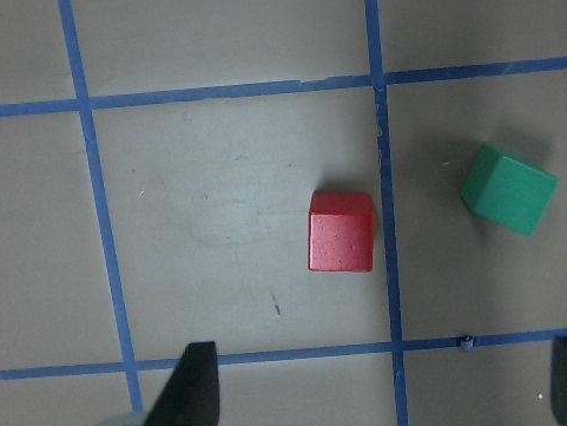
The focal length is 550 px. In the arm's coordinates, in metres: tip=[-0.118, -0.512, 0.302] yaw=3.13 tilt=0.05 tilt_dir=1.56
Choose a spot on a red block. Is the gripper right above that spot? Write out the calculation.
Red block: at (341, 217)
Spot straight below the gripper: (355, 165)
Offset right in the image ≈ -0.013 m
Offset up in the image ≈ -0.029 m
Image right, in the arm's axes = (cos(yaw), sin(yaw)) = (cos(3.13), sin(3.13)) = (-1.000, 0.012)
Image up, in the arm's axes = (-sin(yaw), cos(yaw)) = (-0.012, -1.000)
Move = offset right × image right + offset up × image up = -0.013 × (-1.000, 0.012) + (-0.029) × (-0.012, -1.000) = (0.013, 0.029) m
New position = tip + move = (-0.118, -0.512) + (0.013, 0.029) = (-0.105, -0.483) m
Distance to move = √(0.013² + 0.029²) = 0.032 m
Lined up (within 0.02 m)? 0.032 ≥ 0.02, so no
